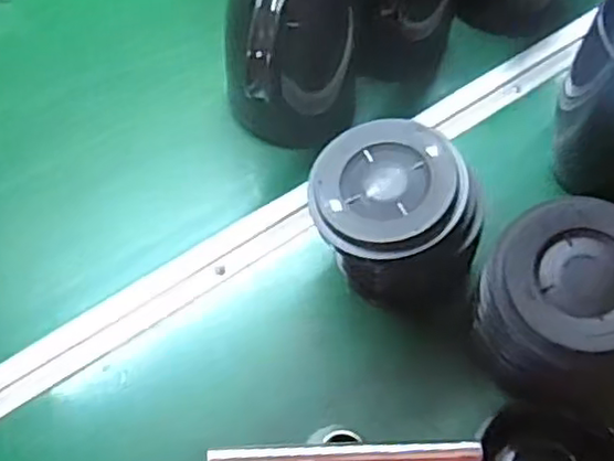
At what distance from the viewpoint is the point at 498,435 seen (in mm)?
604

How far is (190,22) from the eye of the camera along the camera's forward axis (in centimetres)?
78.9

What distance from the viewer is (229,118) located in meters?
0.732

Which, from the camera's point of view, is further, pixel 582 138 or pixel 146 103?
pixel 146 103

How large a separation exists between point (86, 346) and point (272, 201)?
0.727 feet

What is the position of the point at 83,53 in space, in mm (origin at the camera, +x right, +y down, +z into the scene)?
(-248, -196, 793)

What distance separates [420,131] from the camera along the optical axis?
571 millimetres

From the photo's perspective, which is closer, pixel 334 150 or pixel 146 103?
pixel 334 150

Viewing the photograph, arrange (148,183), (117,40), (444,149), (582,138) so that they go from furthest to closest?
(117,40)
(148,183)
(582,138)
(444,149)

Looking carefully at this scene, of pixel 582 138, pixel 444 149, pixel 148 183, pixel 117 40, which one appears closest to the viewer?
pixel 444 149

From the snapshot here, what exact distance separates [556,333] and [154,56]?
504mm

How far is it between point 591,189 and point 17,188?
55.2cm

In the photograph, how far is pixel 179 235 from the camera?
0.699 metres

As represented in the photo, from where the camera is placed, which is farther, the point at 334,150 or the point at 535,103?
the point at 535,103

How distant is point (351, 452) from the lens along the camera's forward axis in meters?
0.529

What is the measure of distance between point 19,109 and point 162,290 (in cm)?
27.1

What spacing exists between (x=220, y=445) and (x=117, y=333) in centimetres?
13.3

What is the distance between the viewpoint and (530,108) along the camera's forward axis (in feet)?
2.523

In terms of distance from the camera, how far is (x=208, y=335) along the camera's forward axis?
623mm

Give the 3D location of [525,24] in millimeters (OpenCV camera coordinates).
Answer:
(232, -219, 789)

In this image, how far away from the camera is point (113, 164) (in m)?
0.721

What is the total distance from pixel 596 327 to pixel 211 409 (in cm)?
30.8

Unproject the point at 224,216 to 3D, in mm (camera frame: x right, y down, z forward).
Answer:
(-81, -13, 703)
